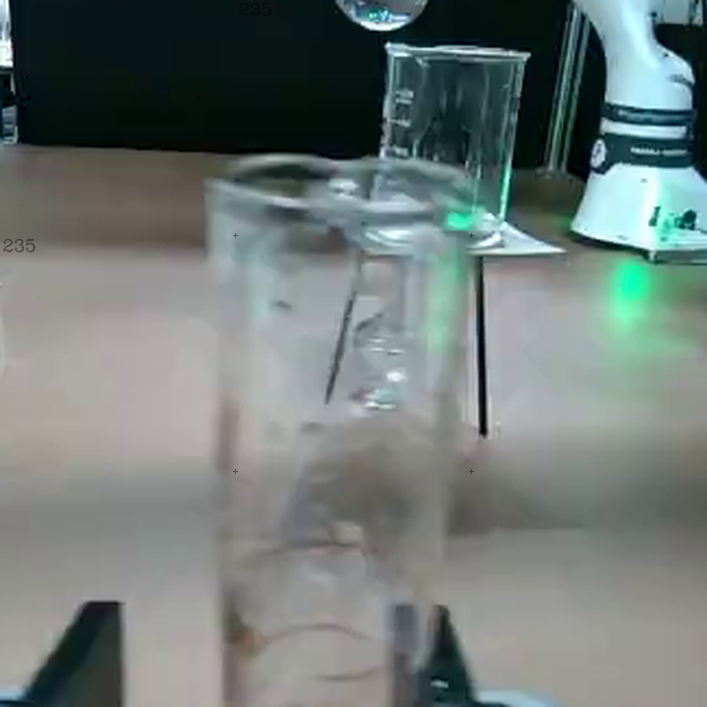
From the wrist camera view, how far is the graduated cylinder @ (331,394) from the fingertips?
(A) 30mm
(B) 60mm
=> B
